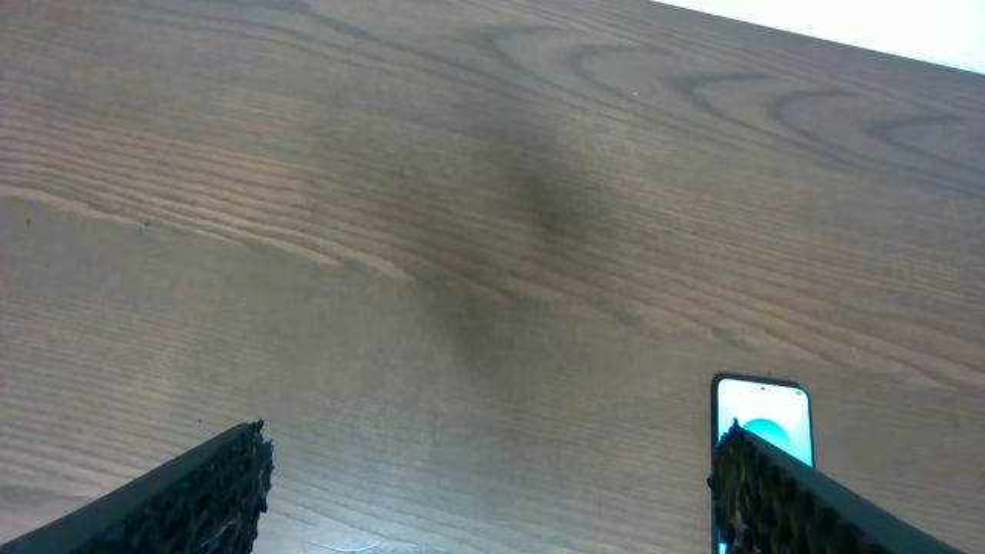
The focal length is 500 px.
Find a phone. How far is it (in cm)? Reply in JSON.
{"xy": [761, 400], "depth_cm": 38.0}
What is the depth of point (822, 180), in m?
0.460
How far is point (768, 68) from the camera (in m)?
0.499
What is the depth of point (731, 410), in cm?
37.7
